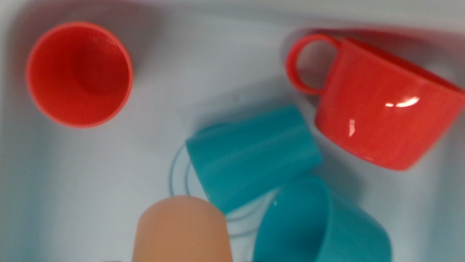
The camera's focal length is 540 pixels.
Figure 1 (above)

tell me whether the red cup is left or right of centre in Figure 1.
left
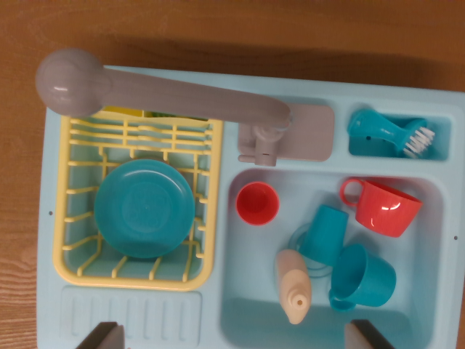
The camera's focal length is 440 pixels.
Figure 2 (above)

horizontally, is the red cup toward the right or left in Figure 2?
right
